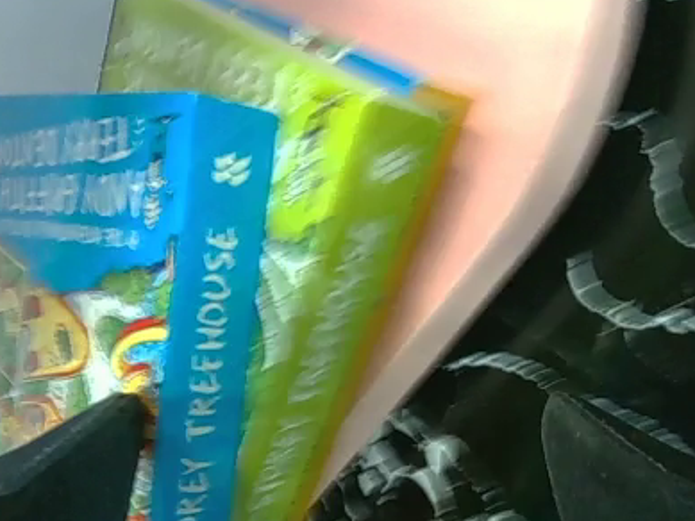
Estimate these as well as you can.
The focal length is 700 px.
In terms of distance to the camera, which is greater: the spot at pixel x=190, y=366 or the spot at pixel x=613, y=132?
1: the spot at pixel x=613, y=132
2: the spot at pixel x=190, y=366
1
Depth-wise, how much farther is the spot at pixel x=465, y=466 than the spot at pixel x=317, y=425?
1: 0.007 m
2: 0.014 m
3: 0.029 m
3
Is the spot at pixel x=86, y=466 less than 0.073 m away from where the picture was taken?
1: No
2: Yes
1
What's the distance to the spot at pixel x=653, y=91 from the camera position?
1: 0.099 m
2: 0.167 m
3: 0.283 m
2
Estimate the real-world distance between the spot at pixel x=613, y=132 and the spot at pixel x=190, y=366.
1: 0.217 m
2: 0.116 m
2
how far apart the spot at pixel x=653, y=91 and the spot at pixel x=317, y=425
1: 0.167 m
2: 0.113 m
2
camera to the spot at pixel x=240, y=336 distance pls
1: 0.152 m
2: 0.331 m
1
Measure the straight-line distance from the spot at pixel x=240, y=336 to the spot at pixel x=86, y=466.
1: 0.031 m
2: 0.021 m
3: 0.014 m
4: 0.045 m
4
